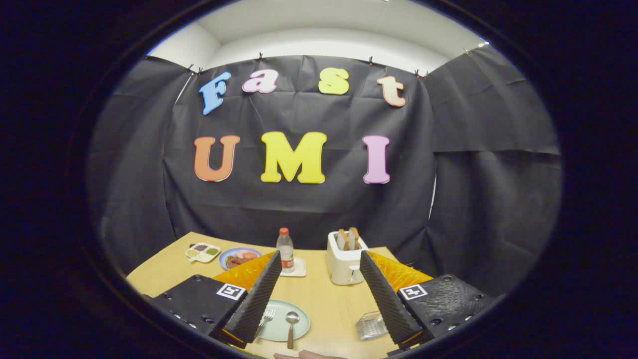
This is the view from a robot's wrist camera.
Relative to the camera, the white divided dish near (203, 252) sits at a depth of 0.52 m.
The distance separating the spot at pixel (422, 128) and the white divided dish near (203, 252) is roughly 1.44 m.
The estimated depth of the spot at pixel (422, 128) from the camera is 0.81 m.
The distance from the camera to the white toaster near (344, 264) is 0.44 m.
